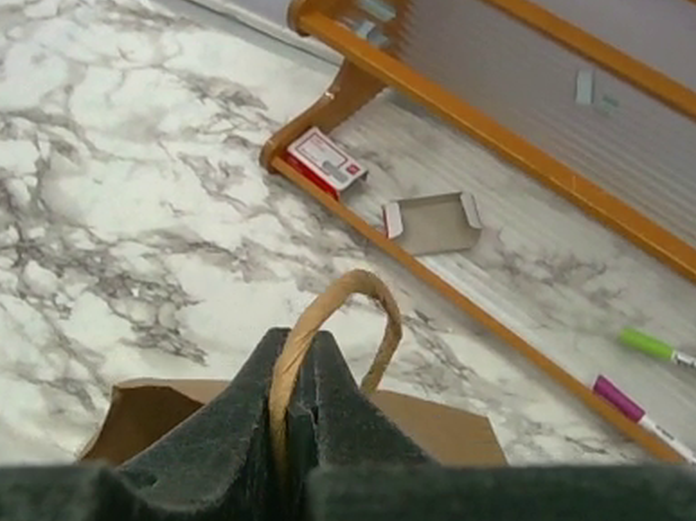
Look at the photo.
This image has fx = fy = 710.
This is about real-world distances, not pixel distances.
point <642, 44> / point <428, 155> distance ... 20.8 cm
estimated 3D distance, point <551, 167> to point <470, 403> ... 19.0 cm
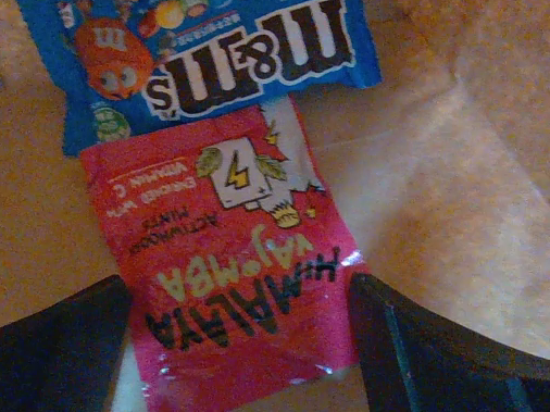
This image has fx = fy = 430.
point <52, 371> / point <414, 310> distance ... 8.6 cm
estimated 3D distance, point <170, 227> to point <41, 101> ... 8.6 cm
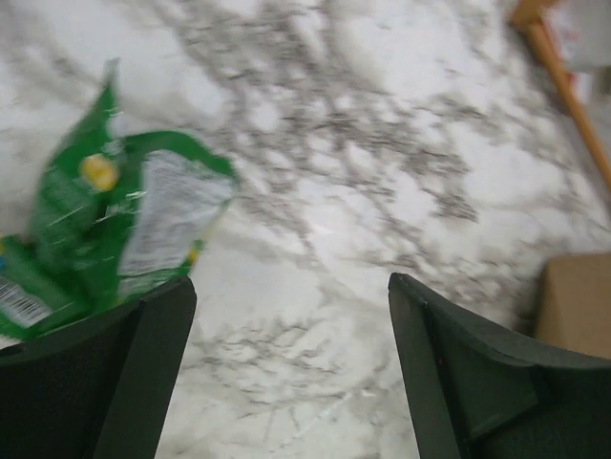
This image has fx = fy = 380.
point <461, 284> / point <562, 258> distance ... 17.4 cm
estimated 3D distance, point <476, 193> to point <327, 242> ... 18.5 cm
